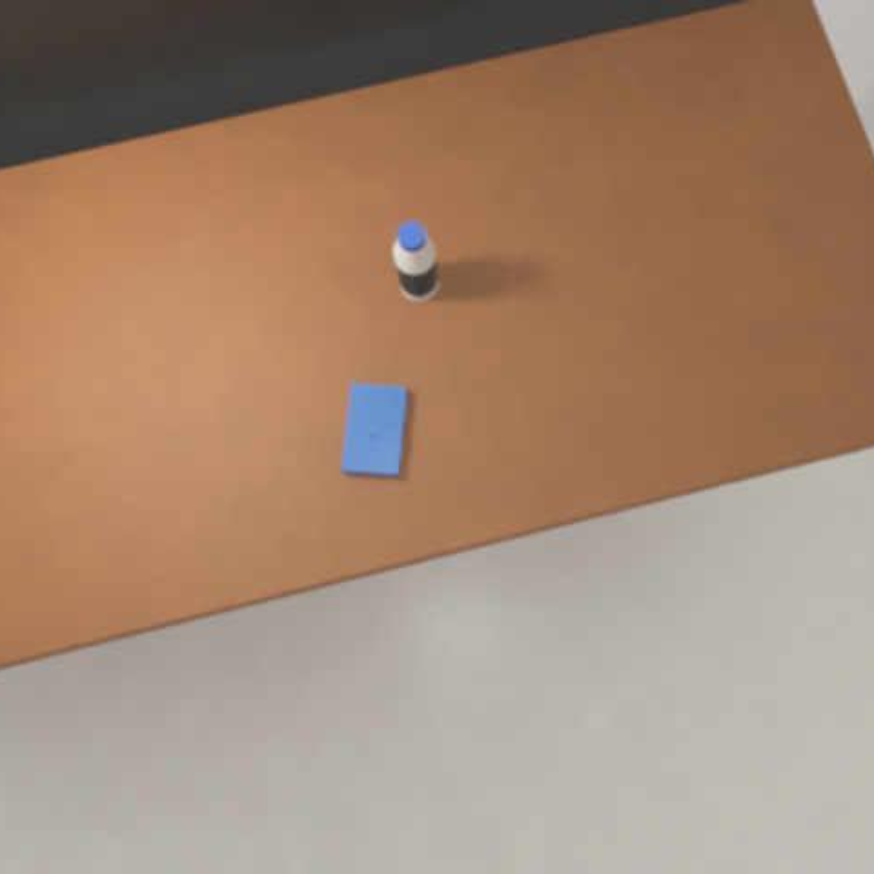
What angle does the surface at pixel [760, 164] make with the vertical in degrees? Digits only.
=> 90
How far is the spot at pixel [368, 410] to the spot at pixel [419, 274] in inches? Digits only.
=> 6.5
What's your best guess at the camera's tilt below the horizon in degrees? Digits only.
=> 74
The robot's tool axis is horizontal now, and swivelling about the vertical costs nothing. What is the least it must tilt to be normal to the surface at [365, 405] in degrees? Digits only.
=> 90
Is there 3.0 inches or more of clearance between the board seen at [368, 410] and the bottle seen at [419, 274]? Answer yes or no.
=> Yes
